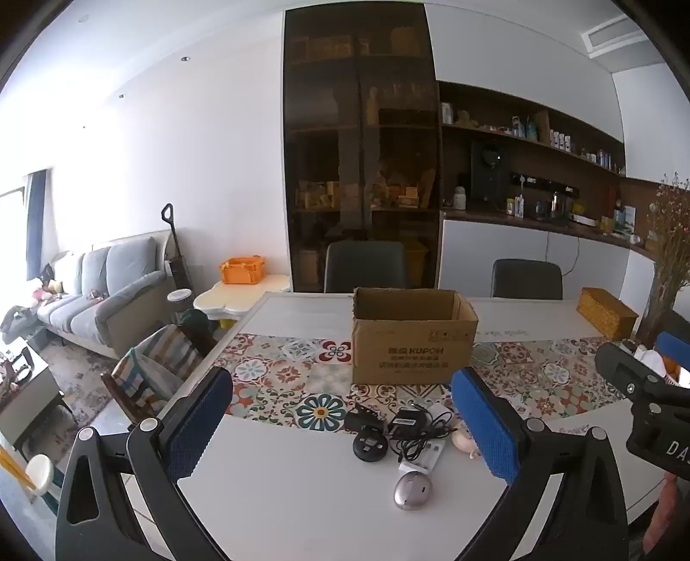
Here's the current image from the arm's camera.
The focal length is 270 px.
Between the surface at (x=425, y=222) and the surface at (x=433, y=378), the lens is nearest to the surface at (x=433, y=378).
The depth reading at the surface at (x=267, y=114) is 151.0 cm.
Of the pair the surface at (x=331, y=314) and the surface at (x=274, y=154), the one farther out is the surface at (x=274, y=154).
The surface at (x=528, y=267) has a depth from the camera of 85.6 cm.
